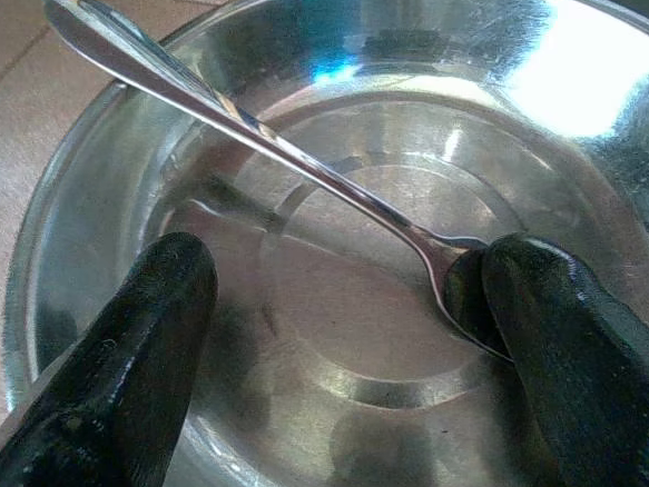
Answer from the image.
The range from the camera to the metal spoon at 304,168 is 12 cm.
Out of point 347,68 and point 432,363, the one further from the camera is point 347,68.
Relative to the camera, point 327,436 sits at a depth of 10 cm.
